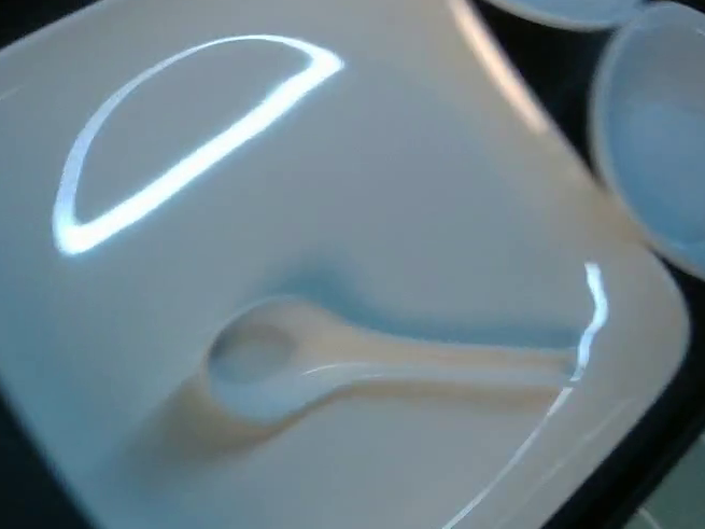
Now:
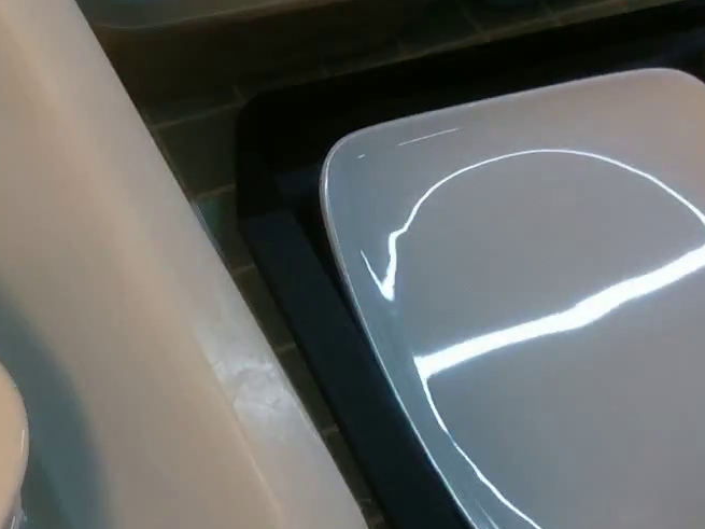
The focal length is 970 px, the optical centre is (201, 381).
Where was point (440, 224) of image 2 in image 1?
[100, 179]
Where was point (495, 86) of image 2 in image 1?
out of view
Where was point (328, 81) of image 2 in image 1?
out of view
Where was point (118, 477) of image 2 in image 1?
out of view
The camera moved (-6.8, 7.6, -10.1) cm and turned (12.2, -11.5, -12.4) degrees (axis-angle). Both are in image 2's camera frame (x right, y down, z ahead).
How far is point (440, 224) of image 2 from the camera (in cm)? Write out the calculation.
Same point in image 1: (100, 179)
Lens distortion: small
With the camera's turn undone = (100, 179) rotated by (-12.2, 11.5, 12.4) degrees = (317, 392)
Shift in y = 392 - 224 = 168 px
Pixels from centre = 392 - 381 = 11 px
Depth = (focal length × move down - pixels from centre × move ahead) / shift = (970 × 7.6 - 11 × (-10.1)) / 168 = (7372 - (-111.1)) / 168 = 7483.1 / 168 = 44.5 cm
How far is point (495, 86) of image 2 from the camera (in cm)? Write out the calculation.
Same point in image 1: out of view, so can't triangulate
Estimated depth ≈ 49.2 cm
